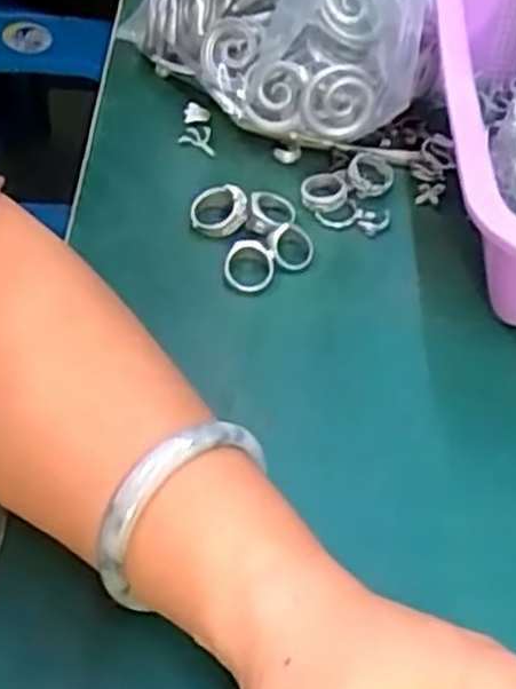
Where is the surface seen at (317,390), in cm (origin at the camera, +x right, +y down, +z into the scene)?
(2.5, 1.9, 36.6)

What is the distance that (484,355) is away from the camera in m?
0.381

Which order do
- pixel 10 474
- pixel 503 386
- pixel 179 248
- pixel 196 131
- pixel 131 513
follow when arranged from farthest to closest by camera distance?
pixel 196 131 > pixel 179 248 > pixel 503 386 > pixel 10 474 > pixel 131 513

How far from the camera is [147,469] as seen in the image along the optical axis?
26.5 cm

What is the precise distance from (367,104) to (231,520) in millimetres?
250

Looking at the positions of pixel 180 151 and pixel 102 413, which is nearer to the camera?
pixel 102 413

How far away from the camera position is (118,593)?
27.7 centimetres

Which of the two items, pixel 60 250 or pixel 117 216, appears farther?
pixel 117 216

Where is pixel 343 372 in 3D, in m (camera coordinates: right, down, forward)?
(0.037, 0.012, 0.374)

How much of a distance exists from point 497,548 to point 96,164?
0.897ft

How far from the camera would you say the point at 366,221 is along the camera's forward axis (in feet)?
1.407

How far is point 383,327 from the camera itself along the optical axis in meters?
0.388

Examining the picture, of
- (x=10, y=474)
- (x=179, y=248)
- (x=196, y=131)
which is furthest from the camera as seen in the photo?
(x=196, y=131)

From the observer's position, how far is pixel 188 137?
45.9 centimetres

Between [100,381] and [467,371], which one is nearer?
[100,381]

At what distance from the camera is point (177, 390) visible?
0.296 meters

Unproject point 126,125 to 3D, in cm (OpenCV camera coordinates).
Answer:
(-7.3, -12.2, 46.8)

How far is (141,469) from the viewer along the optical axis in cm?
26.6

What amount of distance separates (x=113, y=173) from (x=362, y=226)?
13.2 cm

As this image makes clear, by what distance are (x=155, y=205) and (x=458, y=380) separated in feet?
0.562

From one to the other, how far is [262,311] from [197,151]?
113 mm

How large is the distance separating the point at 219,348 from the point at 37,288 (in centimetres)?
9.7

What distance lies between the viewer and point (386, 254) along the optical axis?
41.9 centimetres
